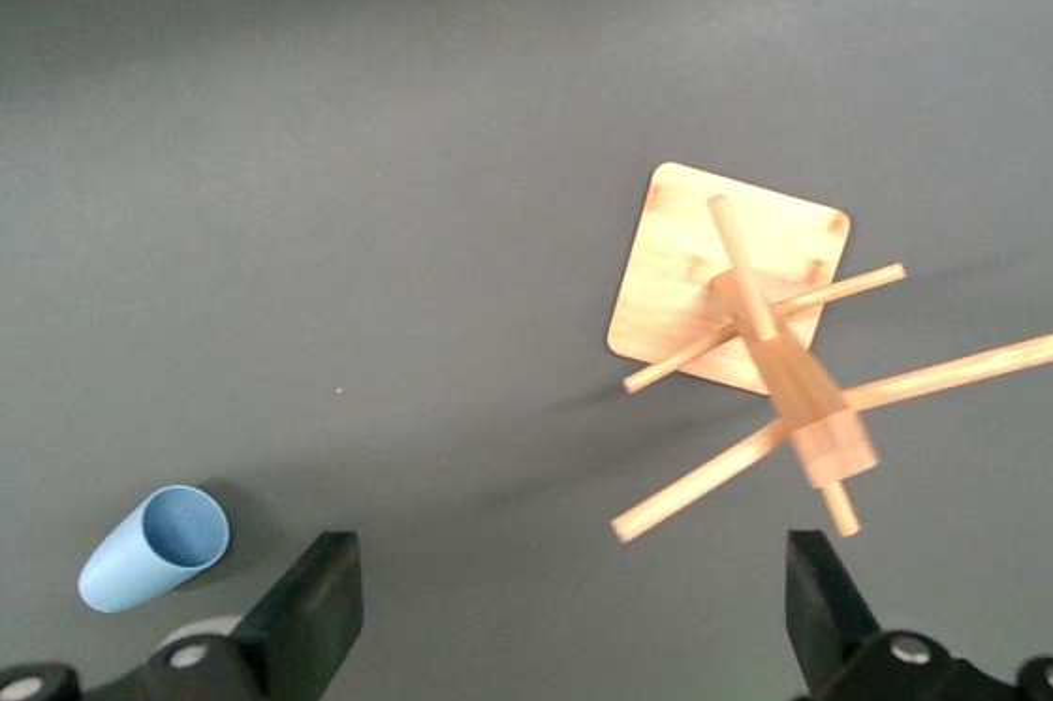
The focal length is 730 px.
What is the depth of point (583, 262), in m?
0.60
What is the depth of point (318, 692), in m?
0.13
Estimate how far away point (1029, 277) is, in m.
0.59
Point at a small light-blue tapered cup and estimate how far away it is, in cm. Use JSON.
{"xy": [177, 532], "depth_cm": 63.7}
